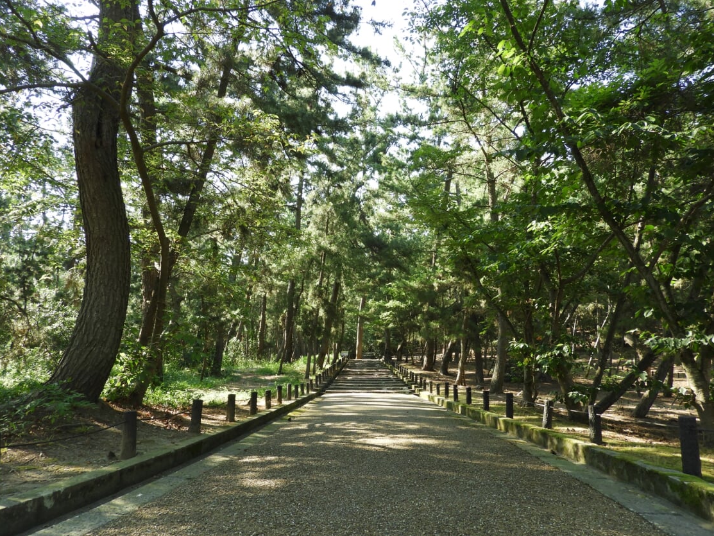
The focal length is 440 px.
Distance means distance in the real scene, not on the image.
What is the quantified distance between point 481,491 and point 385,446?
2.59 m

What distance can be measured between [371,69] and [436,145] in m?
4.17

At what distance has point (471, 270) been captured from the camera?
37.0ft

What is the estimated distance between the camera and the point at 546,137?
18.9 ft

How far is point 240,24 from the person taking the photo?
21.7ft

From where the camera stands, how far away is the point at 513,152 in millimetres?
6490

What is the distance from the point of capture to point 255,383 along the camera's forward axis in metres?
19.3

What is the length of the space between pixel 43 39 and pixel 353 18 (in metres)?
7.40

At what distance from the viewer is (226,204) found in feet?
36.2

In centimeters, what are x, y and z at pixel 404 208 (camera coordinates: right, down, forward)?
(186, -235, 1730)

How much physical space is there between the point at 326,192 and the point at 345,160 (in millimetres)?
2647

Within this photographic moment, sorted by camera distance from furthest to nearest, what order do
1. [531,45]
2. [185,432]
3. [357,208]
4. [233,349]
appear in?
[233,349], [357,208], [185,432], [531,45]

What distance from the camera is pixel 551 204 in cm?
685

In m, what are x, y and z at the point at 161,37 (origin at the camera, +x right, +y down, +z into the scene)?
(-3.08, -3.63, 6.88)

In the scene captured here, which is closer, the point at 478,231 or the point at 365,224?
the point at 478,231

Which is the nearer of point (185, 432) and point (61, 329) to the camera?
point (185, 432)

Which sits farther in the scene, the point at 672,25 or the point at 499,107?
the point at 499,107

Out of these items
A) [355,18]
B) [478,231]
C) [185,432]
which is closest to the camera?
[185,432]

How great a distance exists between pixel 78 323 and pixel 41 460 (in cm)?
262

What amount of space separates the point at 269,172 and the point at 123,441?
6980 mm

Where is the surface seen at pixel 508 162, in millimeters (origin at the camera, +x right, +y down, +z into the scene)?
(4995, -3475, 14580)

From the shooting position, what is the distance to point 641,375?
264 inches

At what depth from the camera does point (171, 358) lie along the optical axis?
9027 millimetres
